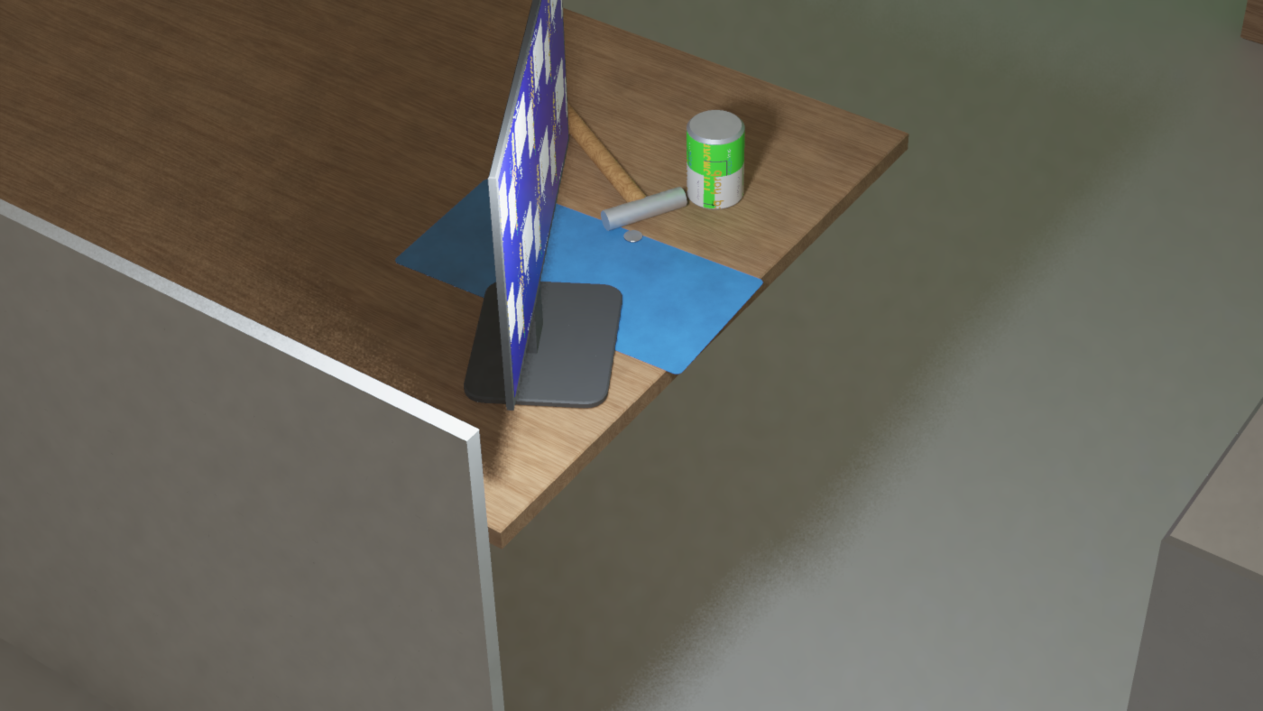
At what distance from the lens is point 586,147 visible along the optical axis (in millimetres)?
2854

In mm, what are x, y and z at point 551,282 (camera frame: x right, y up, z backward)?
(-99, 90, -2655)

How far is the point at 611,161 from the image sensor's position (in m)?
2.819

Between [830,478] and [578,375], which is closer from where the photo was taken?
[578,375]

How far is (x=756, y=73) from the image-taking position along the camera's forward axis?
4.328m

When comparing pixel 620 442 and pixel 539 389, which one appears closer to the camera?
pixel 539 389

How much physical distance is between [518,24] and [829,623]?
39.27 inches

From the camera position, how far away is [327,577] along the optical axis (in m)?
2.527

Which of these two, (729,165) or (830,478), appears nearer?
(729,165)

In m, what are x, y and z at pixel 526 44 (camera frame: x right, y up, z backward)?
(-0.112, 0.331, -2.289)

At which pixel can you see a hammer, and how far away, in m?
[622, 181], 2.787 m

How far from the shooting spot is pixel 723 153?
8.910ft

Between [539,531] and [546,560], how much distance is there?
6.4 centimetres

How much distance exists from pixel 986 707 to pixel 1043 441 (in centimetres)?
57.6

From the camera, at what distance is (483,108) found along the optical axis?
116.60 inches

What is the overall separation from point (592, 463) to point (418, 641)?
102.9cm

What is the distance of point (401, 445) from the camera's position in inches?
89.38

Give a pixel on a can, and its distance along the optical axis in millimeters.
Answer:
(715,159), 2720 millimeters

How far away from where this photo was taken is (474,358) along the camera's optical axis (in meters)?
2.551
